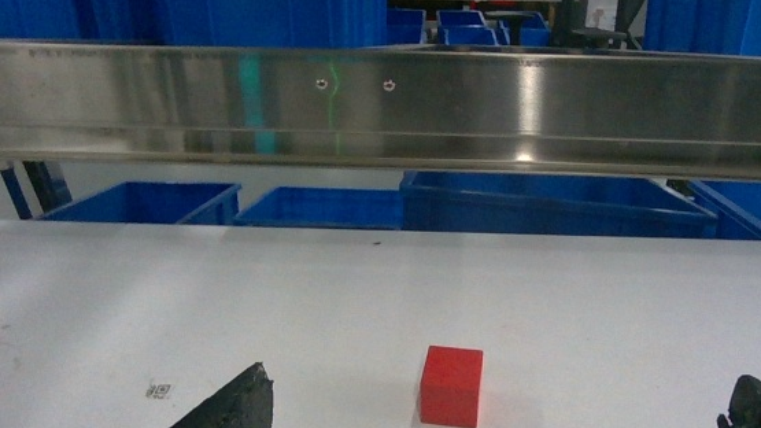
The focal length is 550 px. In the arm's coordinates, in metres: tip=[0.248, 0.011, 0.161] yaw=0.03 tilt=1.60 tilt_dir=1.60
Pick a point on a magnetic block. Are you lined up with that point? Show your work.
Magnetic block: pixel (451, 386)
Going straight down, the gripper lands: below the image
Offset right in the image ≈ -0.007 m
Offset up in the image ≈ 0.173 m
Image right, in the arm's axes = (cos(yaw), sin(yaw)) = (cos(0.03), sin(0.03)) = (1.000, 0.030)
Image up, in the arm's axes = (-sin(yaw), cos(yaw)) = (-0.030, 1.000)
Move = offset right × image right + offset up × image up = -0.007 × (1.000, 0.030) + 0.173 × (-0.030, 1.000) = (-0.012, 0.173) m
Target = tip + move = (0.248, 0.011) + (-0.012, 0.173) = (0.236, 0.184) m
Length of the move = √((-0.012)² + 0.173²) = 0.173 m
Lined up (within 0.02 m)? 0.173 ≥ 0.02, so no
